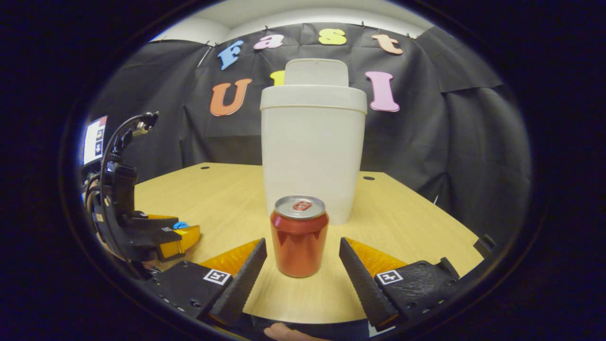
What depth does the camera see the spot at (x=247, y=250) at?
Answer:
Around 11.4 centimetres
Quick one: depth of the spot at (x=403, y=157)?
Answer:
Around 70.4 centimetres
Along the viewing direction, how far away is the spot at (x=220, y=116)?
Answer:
Around 79.2 centimetres
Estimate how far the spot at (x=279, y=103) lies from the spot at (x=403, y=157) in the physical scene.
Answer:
Around 75.9 centimetres
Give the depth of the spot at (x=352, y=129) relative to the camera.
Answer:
Around 24.1 centimetres
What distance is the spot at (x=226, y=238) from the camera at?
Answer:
Around 22.8 centimetres
